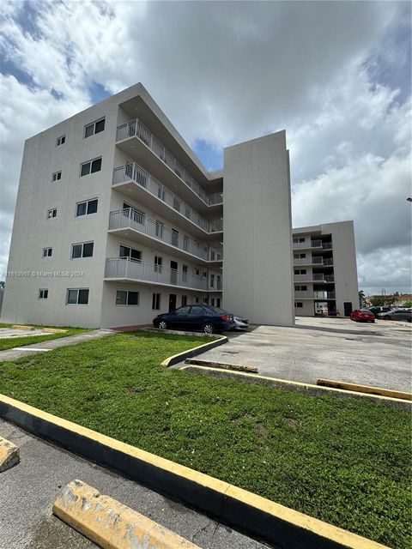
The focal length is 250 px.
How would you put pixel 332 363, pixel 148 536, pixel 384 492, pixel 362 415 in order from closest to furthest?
pixel 148 536
pixel 384 492
pixel 362 415
pixel 332 363

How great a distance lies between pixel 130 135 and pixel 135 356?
13913 mm

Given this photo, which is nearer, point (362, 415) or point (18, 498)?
point (18, 498)

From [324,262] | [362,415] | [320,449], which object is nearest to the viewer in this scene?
[320,449]

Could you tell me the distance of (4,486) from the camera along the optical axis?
2.49 m

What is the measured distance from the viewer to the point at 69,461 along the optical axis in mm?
2926

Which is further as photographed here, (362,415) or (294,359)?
(294,359)

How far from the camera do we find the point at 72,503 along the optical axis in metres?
2.19

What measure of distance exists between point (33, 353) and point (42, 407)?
164 inches

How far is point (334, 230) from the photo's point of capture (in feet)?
128

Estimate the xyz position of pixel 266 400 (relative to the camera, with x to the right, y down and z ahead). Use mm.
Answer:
(978, 2033, 3990)

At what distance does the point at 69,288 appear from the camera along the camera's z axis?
14898mm

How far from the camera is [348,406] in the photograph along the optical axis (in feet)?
12.6

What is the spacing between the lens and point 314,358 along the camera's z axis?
730cm

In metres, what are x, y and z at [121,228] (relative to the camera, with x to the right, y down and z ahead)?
(-4.74, -2.57, 13.83)

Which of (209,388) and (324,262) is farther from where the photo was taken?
(324,262)

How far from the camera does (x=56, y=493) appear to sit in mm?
2420

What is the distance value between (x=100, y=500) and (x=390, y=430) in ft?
11.5

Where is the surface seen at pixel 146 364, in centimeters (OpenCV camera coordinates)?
(-141, 214, 584)

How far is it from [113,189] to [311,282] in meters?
32.7

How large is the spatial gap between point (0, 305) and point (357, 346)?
2311 cm

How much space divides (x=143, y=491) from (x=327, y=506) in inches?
67.4

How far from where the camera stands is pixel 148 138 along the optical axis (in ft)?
53.3
